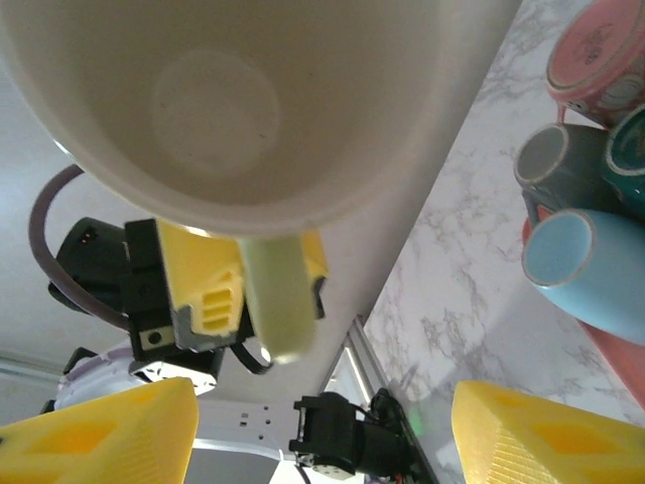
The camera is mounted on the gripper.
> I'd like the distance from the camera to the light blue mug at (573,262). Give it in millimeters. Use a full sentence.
From where the picture was taken, the light blue mug at (573,262) is about 251 mm away.
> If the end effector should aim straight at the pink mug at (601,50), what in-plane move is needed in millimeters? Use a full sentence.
Aiming the tool tip at the pink mug at (601,50) without moving forward requires 191 mm to the right and 81 mm up.
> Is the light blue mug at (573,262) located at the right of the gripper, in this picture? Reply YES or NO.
YES
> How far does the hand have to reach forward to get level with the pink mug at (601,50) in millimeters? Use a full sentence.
The along-axis distance from the fingertips to the pink mug at (601,50) works out to 238 mm.
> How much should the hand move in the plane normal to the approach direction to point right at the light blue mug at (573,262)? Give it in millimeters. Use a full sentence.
To line the gripper up with the light blue mug at (573,262) in its own frame, it should move 159 mm to the right and 43 mm down.
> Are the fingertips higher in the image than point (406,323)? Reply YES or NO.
NO.
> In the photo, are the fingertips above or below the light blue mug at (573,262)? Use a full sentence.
The fingertips appear below the light blue mug at (573,262) in the photo.
